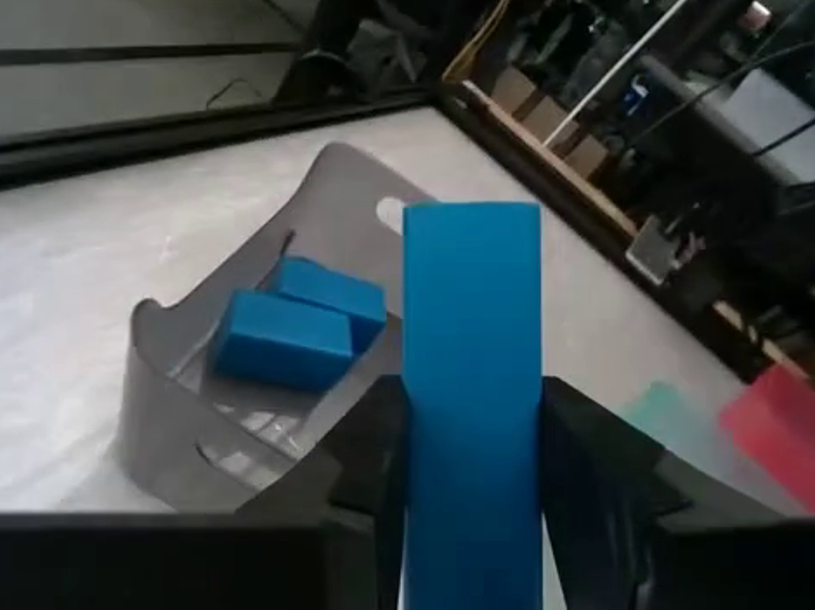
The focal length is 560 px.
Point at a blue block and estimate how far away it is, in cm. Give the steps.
Position in the image: (283, 338)
Edge pixels: (219, 328), (352, 361)
Apparent size = √((352 − 219)² + (361 − 328)²) = 137 px
True size ≈ 6.5 cm
Depth = focal length × true size ÷ apparent size = 560 × 6.5 ÷ 137 = 26.6 cm
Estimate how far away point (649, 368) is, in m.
0.511
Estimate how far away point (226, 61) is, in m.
2.493
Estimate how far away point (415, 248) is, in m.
0.094
